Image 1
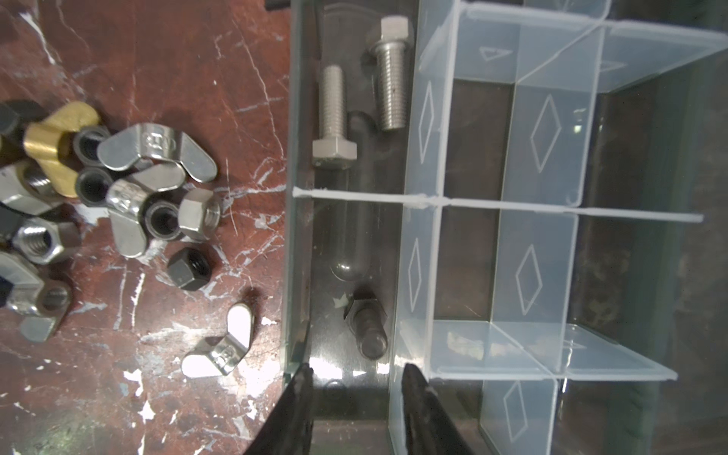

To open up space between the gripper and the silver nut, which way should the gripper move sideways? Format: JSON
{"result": "right"}

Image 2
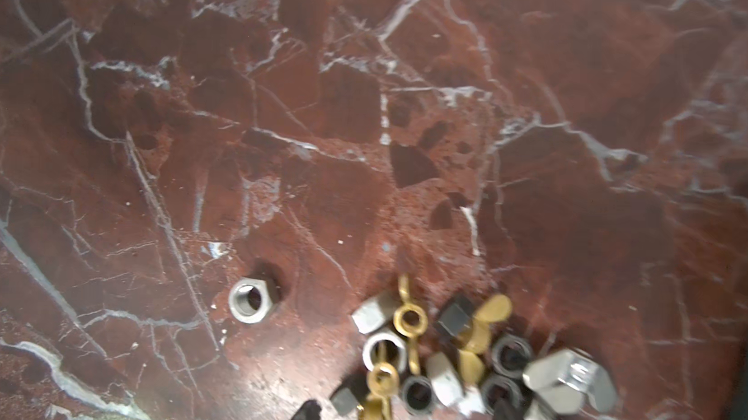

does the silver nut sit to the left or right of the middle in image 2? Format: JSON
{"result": "left"}

